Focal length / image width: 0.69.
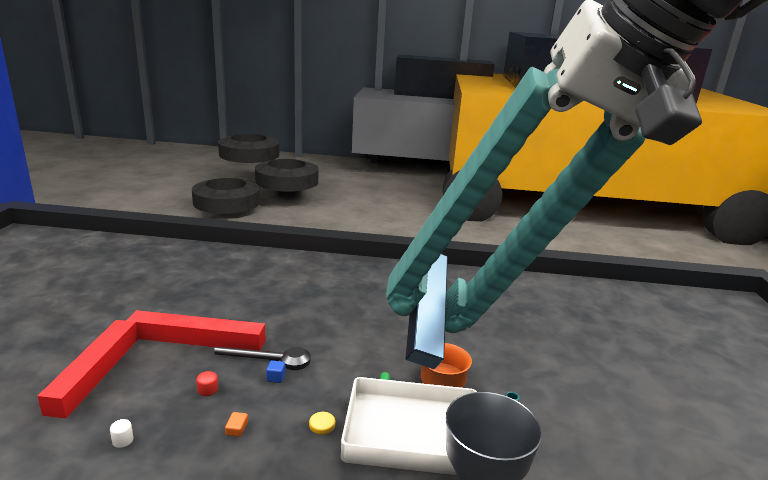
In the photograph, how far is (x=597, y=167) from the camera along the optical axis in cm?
41.1

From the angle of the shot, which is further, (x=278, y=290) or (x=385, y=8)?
(x=385, y=8)

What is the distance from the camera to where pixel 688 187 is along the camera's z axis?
11.512 ft

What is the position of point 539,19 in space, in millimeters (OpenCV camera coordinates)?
(1295, -1837, 4466)

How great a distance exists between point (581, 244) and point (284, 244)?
2.762 m

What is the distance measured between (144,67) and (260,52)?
1.044 metres

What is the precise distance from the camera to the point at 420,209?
3.871 m

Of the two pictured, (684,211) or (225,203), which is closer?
(225,203)

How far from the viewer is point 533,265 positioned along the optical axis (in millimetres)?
1086

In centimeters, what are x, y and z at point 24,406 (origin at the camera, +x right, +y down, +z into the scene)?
(-44.2, 20.5, 65.9)

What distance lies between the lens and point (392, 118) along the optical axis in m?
4.302

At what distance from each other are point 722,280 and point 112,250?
3.976 feet

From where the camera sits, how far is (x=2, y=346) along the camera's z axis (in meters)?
0.765

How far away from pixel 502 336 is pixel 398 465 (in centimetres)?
33.4

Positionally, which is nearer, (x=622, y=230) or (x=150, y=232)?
(x=150, y=232)

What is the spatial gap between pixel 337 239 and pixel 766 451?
76.6 cm

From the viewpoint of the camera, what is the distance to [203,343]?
79.3 cm

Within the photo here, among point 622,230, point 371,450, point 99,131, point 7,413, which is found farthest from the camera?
point 99,131

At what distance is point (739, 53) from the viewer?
4431 mm

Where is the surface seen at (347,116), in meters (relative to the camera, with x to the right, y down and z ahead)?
(-0.336, -1.135, 4.929)

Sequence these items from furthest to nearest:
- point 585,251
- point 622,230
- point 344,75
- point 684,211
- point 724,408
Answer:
point 344,75 → point 684,211 → point 622,230 → point 585,251 → point 724,408

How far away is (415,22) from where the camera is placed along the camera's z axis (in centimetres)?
456.2

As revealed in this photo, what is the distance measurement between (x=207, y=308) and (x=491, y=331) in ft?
1.544
